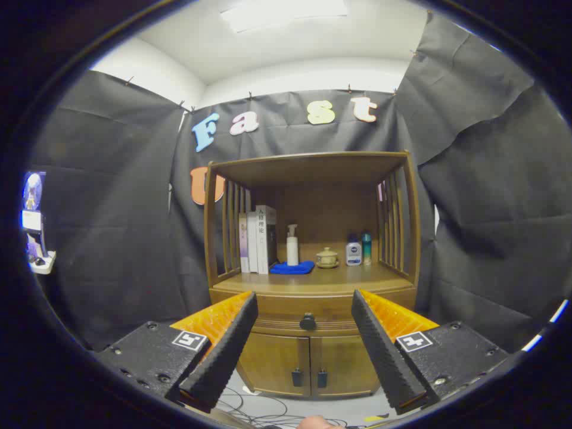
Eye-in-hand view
Q: What is the distance between the camera and the spot at pixel x=362, y=218? A rough figure will do.
A: Around 74 cm
Q: From where this photo was taken, how far away is the closed brown wooden drawer located at x=313, y=311? A rough figure will do.
A: Around 40 cm
Q: Relative to the camera, is the spot at pixel x=180, y=179 nearer than the dark blue label located at x=353, y=251? (Y/N)
A: N
